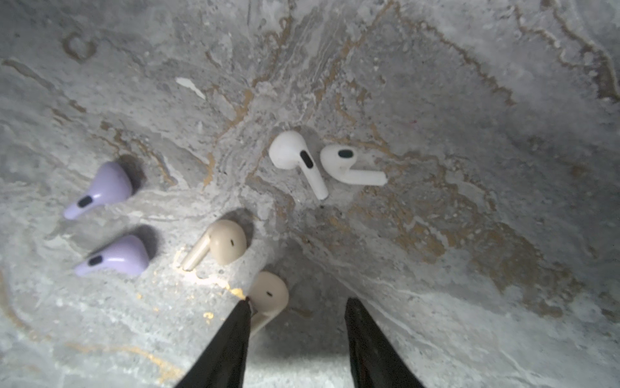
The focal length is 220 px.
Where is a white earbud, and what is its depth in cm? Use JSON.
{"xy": [339, 156], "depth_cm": 8.5}
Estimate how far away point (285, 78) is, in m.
0.100
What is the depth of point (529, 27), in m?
0.102
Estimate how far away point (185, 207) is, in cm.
10.1
